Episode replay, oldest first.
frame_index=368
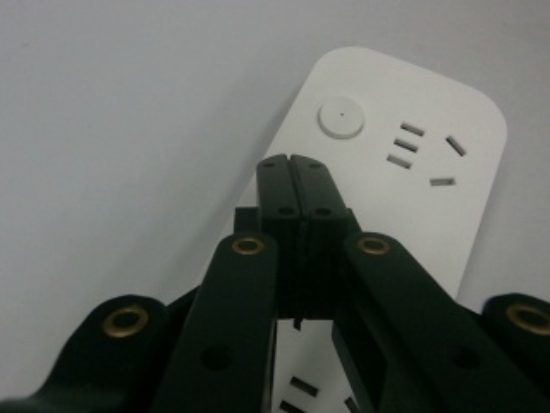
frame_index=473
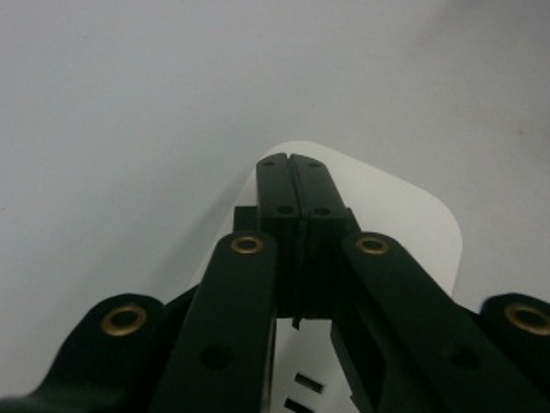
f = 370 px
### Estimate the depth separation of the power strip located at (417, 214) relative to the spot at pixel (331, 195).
Roughly 2.7 cm.

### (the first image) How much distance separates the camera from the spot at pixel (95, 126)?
Roughly 15.8 cm.

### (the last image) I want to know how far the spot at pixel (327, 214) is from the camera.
Roughly 8.4 cm.

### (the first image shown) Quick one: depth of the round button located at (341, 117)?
Roughly 12.3 cm.

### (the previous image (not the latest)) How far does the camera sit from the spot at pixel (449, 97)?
Roughly 12.8 cm.

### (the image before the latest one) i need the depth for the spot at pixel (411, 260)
Roughly 7.3 cm.

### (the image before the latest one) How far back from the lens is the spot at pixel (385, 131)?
Roughly 12.4 cm.

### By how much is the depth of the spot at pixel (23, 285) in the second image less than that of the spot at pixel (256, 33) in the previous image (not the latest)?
4.9 cm.

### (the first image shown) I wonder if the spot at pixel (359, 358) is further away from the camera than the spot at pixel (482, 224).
No.

